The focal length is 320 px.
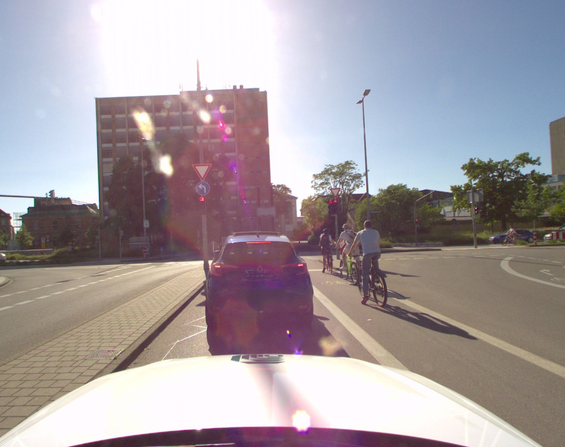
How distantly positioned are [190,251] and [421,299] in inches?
1777

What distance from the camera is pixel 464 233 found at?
1856 inches

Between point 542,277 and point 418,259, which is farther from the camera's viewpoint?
point 418,259

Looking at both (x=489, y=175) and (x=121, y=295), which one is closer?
(x=121, y=295)

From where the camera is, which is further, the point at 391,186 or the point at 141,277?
the point at 391,186

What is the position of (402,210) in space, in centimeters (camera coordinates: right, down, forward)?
(1497, -164, 4260)

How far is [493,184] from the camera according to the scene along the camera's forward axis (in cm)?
4639

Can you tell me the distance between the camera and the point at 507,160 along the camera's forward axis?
50.4 metres

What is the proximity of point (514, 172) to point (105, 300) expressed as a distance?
5708cm

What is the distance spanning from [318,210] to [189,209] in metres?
33.1

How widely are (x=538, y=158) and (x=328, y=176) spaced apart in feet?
116

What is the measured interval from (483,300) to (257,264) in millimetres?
5456

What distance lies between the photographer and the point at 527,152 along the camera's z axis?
4735cm

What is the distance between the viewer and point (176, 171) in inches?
1974

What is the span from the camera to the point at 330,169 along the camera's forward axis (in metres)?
67.4

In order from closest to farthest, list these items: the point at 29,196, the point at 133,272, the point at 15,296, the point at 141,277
the point at 15,296 < the point at 141,277 < the point at 133,272 < the point at 29,196

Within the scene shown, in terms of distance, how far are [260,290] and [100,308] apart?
4.06 metres

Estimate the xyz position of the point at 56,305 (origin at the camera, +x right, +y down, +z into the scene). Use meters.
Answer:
(-5.53, 1.96, 7.21)

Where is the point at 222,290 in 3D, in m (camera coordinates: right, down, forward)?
(-0.96, 1.04, 4.89)

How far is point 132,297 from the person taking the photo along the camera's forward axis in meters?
7.20

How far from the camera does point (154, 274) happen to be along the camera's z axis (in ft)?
44.1

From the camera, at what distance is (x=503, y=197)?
44873mm

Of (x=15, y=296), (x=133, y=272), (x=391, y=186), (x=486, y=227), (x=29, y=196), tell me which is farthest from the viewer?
(x=486, y=227)
